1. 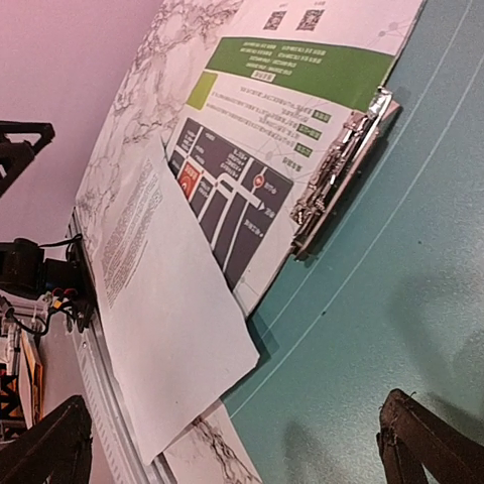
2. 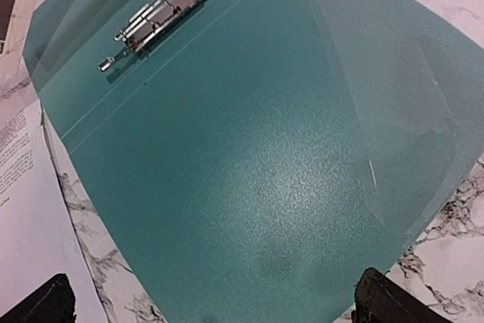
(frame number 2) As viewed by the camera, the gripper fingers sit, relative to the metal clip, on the right.
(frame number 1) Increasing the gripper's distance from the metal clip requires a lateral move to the left.
